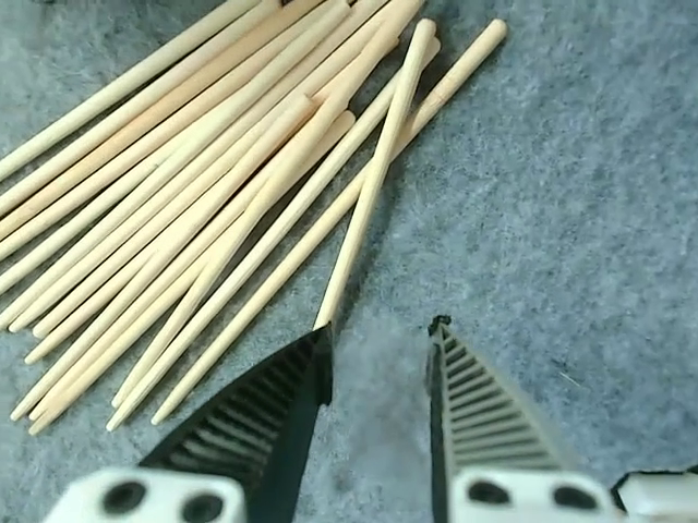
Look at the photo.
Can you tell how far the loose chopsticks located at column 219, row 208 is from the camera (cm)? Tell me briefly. Looks like 17.2 centimeters.
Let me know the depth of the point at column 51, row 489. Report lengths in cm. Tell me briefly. It's about 23.2 centimeters away.
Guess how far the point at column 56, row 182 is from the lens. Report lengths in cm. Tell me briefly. That's 18.4 centimeters.
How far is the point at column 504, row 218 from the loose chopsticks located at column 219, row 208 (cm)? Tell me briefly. Around 9.6 centimeters.
